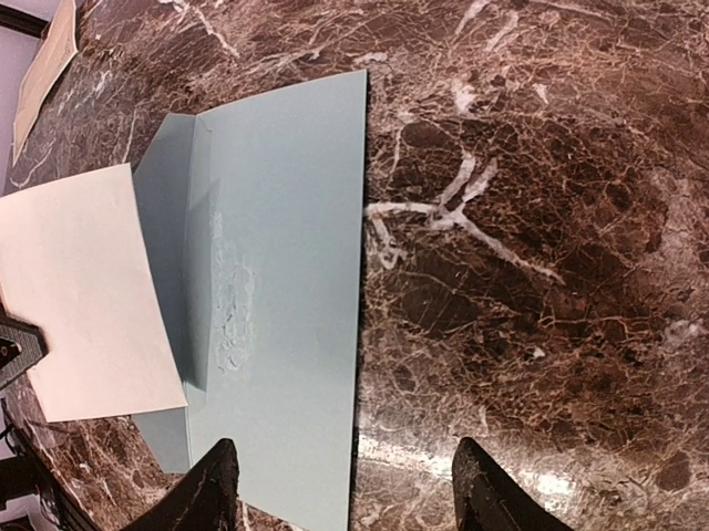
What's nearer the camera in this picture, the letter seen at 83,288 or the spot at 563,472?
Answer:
The spot at 563,472
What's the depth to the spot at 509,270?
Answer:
0.13 m
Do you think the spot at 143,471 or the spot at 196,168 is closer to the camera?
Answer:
The spot at 196,168
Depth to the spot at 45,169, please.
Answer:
0.34 m
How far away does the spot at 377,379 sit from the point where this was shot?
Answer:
0.15 m
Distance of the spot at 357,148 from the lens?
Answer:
0.15 m
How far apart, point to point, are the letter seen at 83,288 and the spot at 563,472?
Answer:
0.23 m
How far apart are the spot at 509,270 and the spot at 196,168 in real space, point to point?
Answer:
0.17 m
